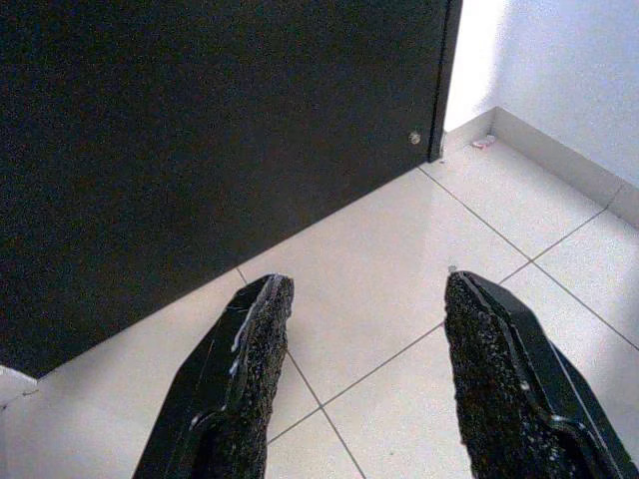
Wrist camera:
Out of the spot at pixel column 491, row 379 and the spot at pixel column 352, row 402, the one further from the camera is the spot at pixel column 352, row 402.
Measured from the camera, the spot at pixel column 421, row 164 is 119.5 cm away.
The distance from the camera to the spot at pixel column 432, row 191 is 113.8 cm.
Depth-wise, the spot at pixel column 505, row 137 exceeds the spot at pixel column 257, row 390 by 113.4 cm.
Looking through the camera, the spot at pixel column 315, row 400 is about 84.0 cm away.
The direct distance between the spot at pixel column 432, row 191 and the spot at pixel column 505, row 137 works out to 30.3 cm.
